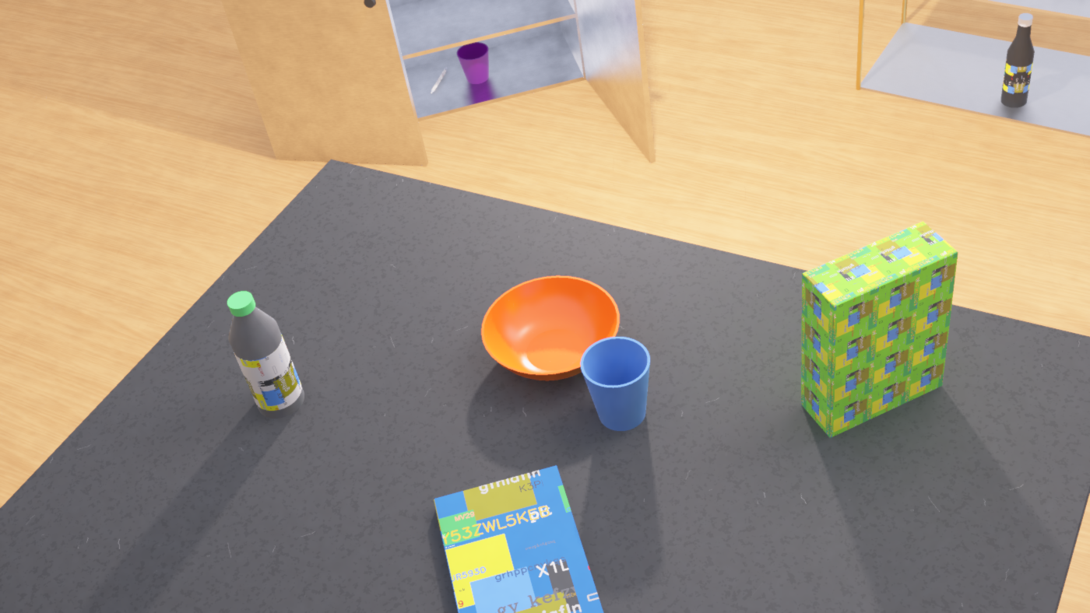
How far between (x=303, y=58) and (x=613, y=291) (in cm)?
161.6

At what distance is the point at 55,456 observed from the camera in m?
1.62

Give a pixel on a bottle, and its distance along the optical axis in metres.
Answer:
(263, 358), 1.542 metres

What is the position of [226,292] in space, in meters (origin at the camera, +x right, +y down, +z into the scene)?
(-0.448, -0.020, 1.803)

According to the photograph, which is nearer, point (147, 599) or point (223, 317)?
point (147, 599)

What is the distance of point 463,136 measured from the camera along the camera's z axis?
3.28 meters

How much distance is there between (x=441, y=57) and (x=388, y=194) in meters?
1.69

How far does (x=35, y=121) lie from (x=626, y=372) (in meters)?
2.64

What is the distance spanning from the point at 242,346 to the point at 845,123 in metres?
1.98

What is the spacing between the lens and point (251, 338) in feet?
5.00

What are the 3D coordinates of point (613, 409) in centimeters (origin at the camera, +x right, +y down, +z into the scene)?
(8.0, 12.0, 148.9)

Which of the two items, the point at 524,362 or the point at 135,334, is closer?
the point at 524,362

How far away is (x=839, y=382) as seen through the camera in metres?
1.42

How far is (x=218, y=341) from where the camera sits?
1732 mm

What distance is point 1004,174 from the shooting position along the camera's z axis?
9.505 feet

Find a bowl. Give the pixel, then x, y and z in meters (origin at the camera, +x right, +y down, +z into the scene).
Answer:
[548,326], at (0.005, 0.026, 1.661)

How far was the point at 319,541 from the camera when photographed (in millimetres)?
1466

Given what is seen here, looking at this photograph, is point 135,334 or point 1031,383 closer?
point 1031,383

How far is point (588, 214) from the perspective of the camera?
2.99 meters
